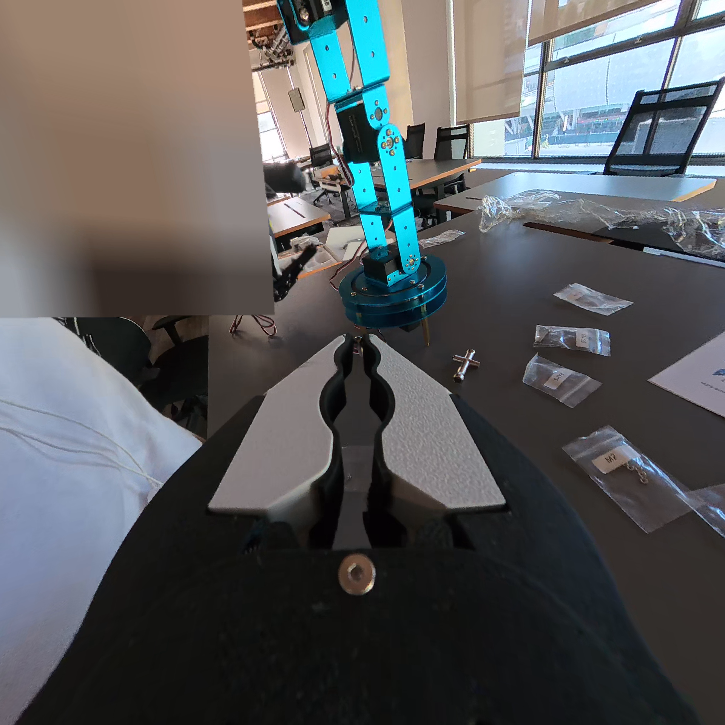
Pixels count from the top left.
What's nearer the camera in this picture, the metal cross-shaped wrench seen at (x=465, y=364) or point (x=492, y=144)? metal cross-shaped wrench seen at (x=465, y=364)
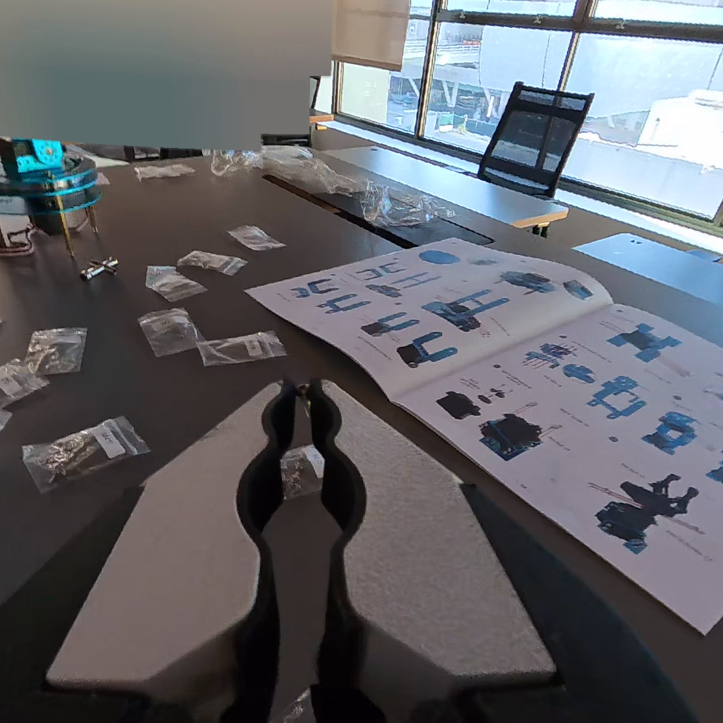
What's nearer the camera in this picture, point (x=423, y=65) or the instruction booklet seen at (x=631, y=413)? instruction booklet seen at (x=631, y=413)
